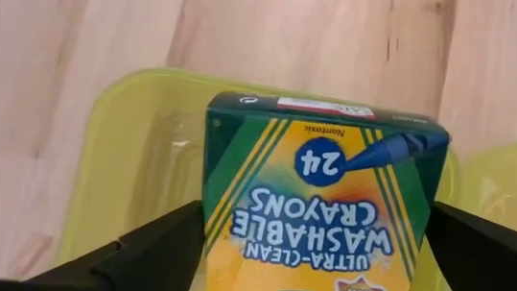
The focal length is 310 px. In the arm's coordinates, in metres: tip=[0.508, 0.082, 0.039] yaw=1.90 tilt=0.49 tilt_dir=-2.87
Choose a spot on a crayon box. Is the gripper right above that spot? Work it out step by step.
Crayon box: pixel (316, 229)
Spot straight below the gripper: (319, 212)
Error right in the picture ≈ -0.003 m
Error up in the picture ≈ -0.004 m
Picture right, in the arm's axes = (cos(yaw), sin(yaw)) = (cos(1.90), sin(1.90)) = (-0.323, 0.946)
Picture up, in the arm's axes = (-sin(yaw), cos(yaw)) = (-0.946, -0.323)
Move = error right · picture right + error up · picture up = -0.003 · (-0.323, 0.946) + (-0.004) · (-0.946, -0.323) = (0.005, -0.002) m
Target = tip + move = (0.508, 0.082) + (0.005, -0.002) = (0.513, 0.080) m
Length of the move = √(0.005² + (-0.002)²) = 0.005 m
Lined up (within 0.02 m)? 0.005 < 0.02, so yes
